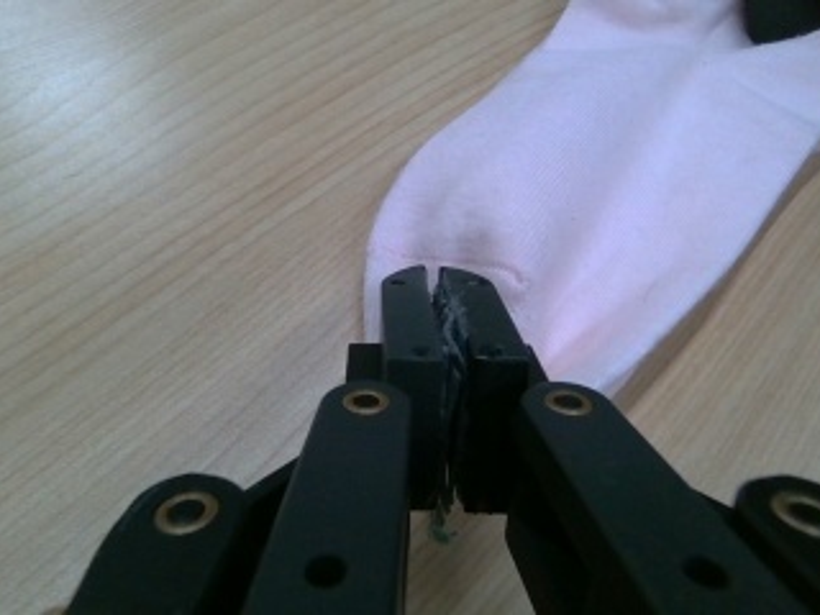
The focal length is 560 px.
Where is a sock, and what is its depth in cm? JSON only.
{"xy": [593, 190], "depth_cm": 12.3}
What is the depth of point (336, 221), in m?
0.132
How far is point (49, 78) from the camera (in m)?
0.149
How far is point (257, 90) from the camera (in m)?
0.153
